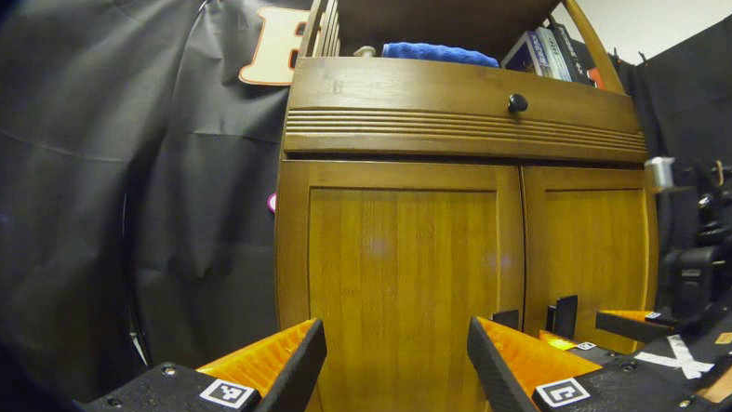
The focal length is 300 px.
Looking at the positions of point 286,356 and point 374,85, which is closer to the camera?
point 286,356

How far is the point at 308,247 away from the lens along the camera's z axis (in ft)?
0.975

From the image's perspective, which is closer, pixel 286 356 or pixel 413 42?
pixel 286 356

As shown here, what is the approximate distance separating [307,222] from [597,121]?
1.397ft

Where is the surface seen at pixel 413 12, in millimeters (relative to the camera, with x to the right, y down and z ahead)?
(104, -540, 582)

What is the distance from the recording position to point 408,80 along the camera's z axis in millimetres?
328

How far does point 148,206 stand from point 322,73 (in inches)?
19.28

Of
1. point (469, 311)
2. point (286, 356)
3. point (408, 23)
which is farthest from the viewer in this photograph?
point (408, 23)

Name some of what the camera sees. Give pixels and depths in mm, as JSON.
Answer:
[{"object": "dark knob", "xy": [517, 103], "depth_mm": 305}, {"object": "blue cloth", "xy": [439, 53], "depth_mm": 360}, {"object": "cabinet", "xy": [455, 217], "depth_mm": 307}]

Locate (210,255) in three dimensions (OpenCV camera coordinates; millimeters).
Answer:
(-366, 136, 625)

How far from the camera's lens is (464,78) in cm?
33.2

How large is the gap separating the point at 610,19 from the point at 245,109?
182.3cm

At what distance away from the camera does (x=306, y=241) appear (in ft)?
0.968

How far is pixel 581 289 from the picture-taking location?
29.9 cm

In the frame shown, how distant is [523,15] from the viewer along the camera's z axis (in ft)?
1.723

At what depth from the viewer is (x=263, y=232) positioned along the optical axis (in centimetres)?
67.1

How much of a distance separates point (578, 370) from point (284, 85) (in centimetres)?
81.2

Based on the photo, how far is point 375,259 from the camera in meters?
0.300
